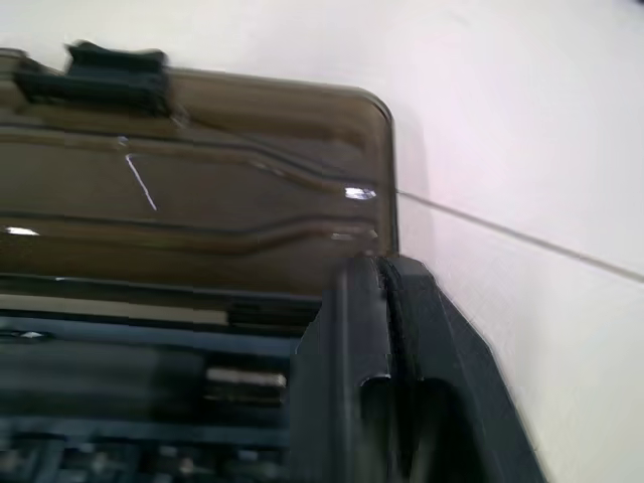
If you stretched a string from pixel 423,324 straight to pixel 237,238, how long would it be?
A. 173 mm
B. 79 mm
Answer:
B. 79 mm
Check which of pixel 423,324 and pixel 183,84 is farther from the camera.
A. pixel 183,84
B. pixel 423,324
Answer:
A. pixel 183,84
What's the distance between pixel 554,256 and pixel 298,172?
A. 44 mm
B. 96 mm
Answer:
B. 96 mm
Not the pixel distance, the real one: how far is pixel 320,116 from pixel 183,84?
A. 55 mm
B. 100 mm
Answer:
A. 55 mm
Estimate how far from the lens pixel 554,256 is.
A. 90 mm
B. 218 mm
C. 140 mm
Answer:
C. 140 mm
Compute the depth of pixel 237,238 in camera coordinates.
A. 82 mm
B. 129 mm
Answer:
B. 129 mm
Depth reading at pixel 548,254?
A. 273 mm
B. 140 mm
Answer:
B. 140 mm
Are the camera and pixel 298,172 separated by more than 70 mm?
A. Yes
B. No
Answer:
A. Yes
